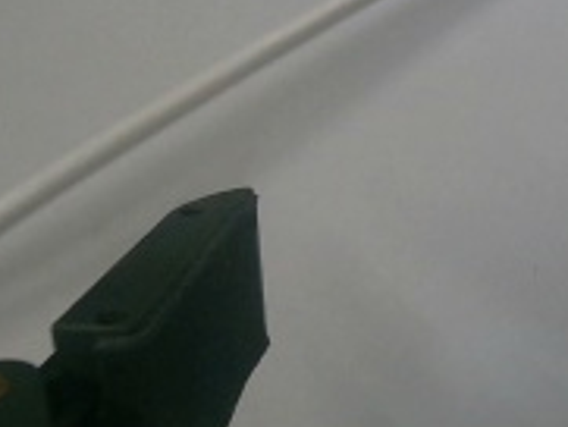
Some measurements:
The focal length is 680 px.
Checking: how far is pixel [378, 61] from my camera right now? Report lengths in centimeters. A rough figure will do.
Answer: 21 centimeters
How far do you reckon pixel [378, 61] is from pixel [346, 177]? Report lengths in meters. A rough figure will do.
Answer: 0.05 meters
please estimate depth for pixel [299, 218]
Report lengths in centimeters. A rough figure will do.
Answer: 18 centimeters
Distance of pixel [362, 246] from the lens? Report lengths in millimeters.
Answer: 165 millimeters
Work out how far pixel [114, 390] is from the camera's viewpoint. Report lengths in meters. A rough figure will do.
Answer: 0.07 meters
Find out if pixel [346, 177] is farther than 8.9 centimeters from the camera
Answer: yep
